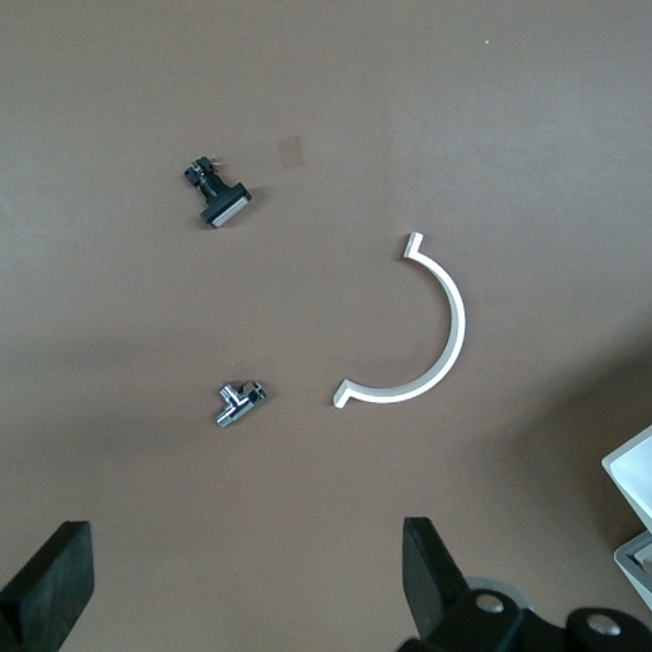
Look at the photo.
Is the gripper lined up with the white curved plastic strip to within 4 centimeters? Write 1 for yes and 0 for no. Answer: 0
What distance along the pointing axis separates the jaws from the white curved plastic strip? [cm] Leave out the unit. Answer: 37.8
